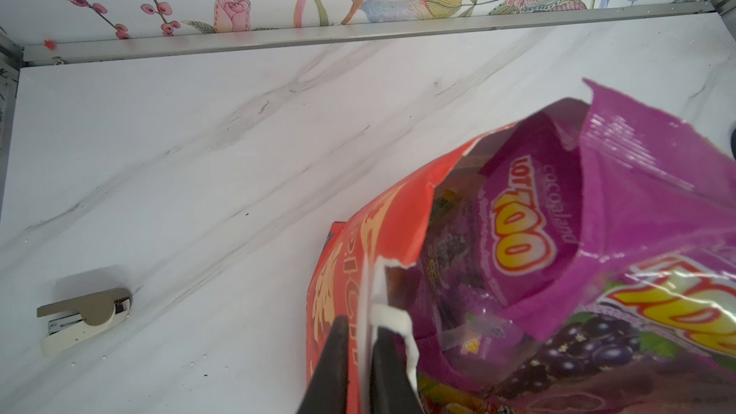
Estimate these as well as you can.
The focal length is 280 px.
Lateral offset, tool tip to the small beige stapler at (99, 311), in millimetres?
231 mm left.
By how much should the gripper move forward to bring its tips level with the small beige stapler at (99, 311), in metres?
About 0.110 m.
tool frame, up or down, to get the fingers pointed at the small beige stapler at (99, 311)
Down.
